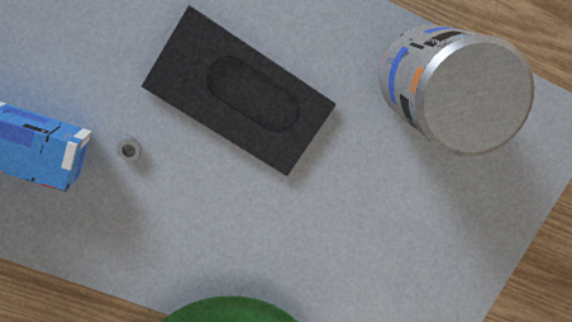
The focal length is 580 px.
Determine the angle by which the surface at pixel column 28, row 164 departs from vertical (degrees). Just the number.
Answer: 90
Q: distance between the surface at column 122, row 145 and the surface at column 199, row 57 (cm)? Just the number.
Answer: 9.0
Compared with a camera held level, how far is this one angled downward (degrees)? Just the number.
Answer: 73
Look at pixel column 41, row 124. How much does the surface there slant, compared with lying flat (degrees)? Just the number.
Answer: 90
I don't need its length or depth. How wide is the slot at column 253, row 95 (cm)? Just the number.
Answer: 3.4
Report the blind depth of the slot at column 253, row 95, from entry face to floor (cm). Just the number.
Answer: 0.6
